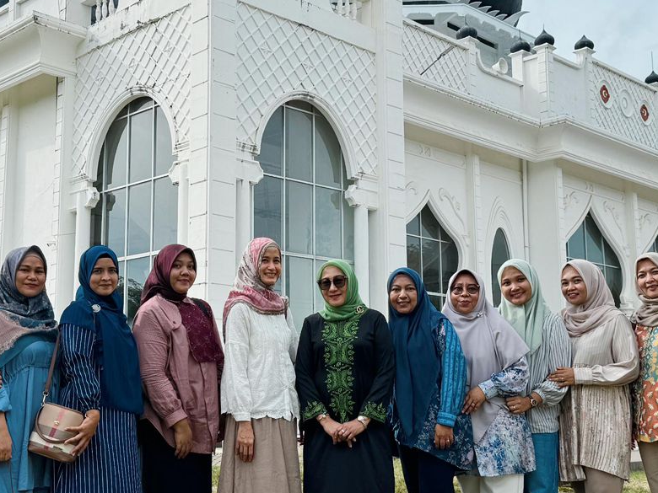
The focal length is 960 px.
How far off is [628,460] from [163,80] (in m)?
7.42

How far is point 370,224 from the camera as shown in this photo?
451 inches

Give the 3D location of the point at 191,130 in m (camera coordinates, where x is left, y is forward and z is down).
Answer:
(1.44, 9.96, -1.22)

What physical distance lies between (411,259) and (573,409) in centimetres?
932

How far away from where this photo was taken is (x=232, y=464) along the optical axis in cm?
403

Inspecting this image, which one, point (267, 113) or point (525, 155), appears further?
point (525, 155)

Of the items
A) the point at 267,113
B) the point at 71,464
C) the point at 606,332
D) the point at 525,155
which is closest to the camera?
the point at 71,464

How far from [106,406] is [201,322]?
1.92 ft

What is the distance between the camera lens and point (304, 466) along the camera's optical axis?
4195 mm

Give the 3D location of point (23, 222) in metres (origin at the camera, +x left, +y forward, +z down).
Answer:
(4.01, 12.41, -0.32)

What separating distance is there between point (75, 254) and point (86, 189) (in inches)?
32.2

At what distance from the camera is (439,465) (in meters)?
4.25

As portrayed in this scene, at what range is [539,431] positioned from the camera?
4.38 m

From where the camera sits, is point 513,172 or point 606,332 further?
point 513,172

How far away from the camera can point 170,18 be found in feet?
34.2

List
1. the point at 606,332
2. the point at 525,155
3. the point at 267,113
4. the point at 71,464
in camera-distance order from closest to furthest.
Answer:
the point at 71,464 < the point at 606,332 < the point at 267,113 < the point at 525,155

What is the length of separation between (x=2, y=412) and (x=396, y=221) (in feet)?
27.1

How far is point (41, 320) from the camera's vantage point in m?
3.78

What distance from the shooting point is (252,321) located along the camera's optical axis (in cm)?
416

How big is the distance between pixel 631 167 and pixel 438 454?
44.7 ft

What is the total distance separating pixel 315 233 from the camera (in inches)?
435

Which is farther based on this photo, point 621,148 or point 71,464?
point 621,148

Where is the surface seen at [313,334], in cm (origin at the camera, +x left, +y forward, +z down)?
(7, 424, 39)
